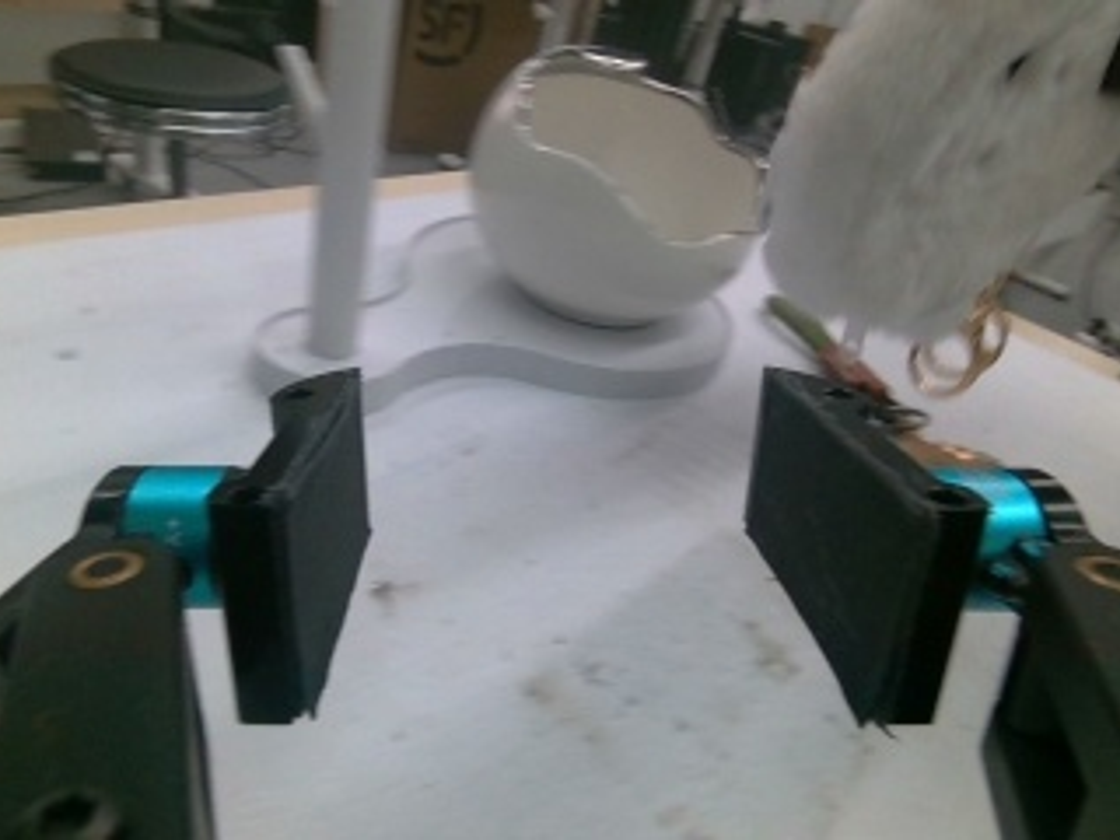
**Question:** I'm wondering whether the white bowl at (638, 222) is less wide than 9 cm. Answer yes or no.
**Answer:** No

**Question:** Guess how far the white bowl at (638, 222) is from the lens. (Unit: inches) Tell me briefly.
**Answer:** The white bowl at (638, 222) sits 12 in from the camera.

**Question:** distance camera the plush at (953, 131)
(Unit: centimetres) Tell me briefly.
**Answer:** The plush at (953, 131) lies at roughly 21 cm from the camera.

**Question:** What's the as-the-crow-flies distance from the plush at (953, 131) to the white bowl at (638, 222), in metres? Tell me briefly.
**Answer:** The straight-line distance between the plush at (953, 131) and the white bowl at (638, 222) is 0.11 m.

